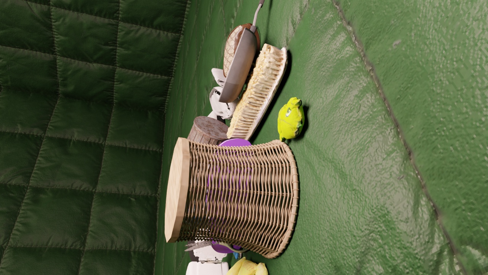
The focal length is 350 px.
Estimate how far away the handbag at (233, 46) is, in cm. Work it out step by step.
Edge pixels: (222, 63), (259, 36)
Real span parallel to the image plane ≈ 12.5 cm
Span in pixels = √((259 - 222)² + (63 - 36)²) = 46 px
Distance from the camera = focal length · real span / span in pixels = 350 · 12.5 / 46 = 95.1 cm
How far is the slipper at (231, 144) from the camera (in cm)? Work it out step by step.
Edge pixels: (233, 138), (229, 253)
Real span parallel to the image plane ≈ 27.8 cm
Span in pixels = √((233 - 229)² + (253 - 138)²) = 115 px
Distance from the camera = focal length · real span / span in pixels = 350 · 27.8 / 115 = 84.6 cm
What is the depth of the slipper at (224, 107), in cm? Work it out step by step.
Edge pixels: (209, 96), (235, 107)
Real span parallel to the image plane ≈ 8.3 cm
Span in pixels = √((235 - 209)² + (107 - 96)²) = 28 px
Distance from the camera = focal length · real span / span in pixels = 350 · 8.3 / 28 = 103.8 cm
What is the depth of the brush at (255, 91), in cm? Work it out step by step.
Edge pixels: (278, 48), (239, 137)
Real span parallel to the image plane ≈ 21.8 cm
Span in pixels = √((278 - 239)² + (137 - 48)²) = 97 px
Distance from the camera = focal length · real span / span in pixels = 350 · 21.8 / 97 = 78.7 cm
